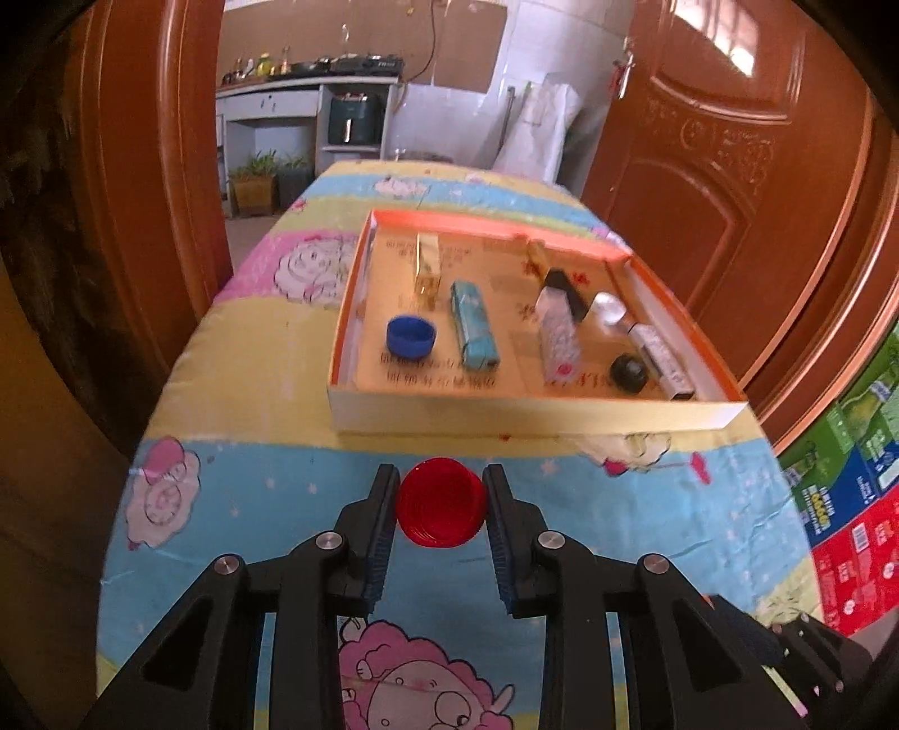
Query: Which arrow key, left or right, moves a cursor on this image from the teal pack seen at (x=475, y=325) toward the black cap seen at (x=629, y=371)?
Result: right
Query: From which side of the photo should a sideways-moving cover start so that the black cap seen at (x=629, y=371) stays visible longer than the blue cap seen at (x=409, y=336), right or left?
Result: left
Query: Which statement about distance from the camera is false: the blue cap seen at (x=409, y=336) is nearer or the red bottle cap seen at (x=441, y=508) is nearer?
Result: the blue cap is nearer
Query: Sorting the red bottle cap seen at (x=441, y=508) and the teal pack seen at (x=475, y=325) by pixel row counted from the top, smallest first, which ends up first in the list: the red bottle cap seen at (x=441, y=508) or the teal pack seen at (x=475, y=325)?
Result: the teal pack
